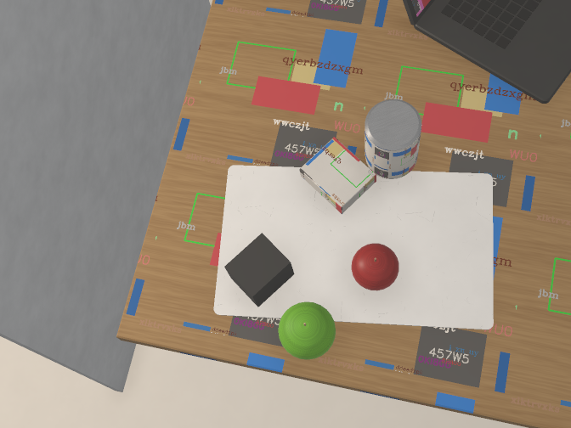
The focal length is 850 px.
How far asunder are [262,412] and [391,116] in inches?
43.25

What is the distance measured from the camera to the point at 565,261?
1148 mm

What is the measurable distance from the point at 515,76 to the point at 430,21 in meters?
0.152

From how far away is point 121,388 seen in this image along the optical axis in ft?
6.718

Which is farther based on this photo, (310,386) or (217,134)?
(310,386)

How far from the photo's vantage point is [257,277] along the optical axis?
1115mm

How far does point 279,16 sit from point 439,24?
24.3cm

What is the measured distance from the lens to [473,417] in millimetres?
1972

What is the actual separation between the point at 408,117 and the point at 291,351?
341mm

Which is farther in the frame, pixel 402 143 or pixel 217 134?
pixel 217 134

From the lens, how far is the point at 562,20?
1.254 metres

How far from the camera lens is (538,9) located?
4.146 feet

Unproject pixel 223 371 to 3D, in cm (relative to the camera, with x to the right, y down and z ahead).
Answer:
(-15.1, 38.2, 206.1)

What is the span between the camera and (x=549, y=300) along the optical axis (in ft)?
3.719

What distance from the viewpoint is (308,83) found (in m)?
1.272

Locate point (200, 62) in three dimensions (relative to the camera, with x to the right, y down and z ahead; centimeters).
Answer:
(-13.1, -23.2, 130.1)
